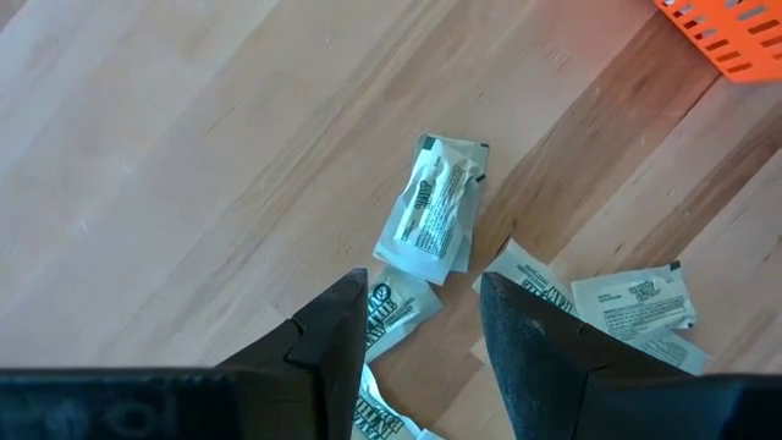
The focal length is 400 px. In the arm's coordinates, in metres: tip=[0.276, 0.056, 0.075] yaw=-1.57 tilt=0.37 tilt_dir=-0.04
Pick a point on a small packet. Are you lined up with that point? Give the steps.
Small packet: pixel (403, 301)
Going straight down, the gripper lands at: (414, 269)
Offset right in the image ≈ -0.005 m
Offset up in the image ≈ -0.015 m
Image right, in the arm's axes = (cos(yaw), sin(yaw)) = (cos(-1.57), sin(-1.57)) = (0.001, -1.000)
Image up, in the arm's axes = (-sin(yaw), cos(yaw)) = (1.000, 0.001)
Move = offset right × image right + offset up × image up = -0.005 × (0.001, -1.000) + (-0.015) × (1.000, 0.001) = (-0.015, 0.005) m
New position = tip + move = (0.276, 0.056) + (-0.015, 0.005) = (0.261, 0.061) m
Length of the move = √((-0.015)² + 0.005²) = 0.016 m
Lined up (within 0.02 m)? 0.016 < 0.02, so yes
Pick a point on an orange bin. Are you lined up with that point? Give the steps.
Orange bin: pixel (731, 28)
Going straight down, the gripper lands at: (414, 269)
Offset right in the image ≈ 0.128 m
Offset up in the image ≈ 0.099 m
Image right, in the arm's axes = (cos(yaw), sin(yaw)) = (cos(-1.57), sin(-1.57)) = (0.001, -1.000)
Image up, in the arm's axes = (-sin(yaw), cos(yaw)) = (1.000, 0.001)
Move = offset right × image right + offset up × image up = 0.128 × (0.001, -1.000) + 0.099 × (1.000, 0.001) = (0.099, -0.128) m
New position = tip + move = (0.276, 0.056) + (0.099, -0.128) = (0.375, -0.072) m
Length of the move = √(0.099² + (-0.128)²) = 0.162 m
Lined up (within 0.02 m)? 0.162 ≥ 0.02, so no
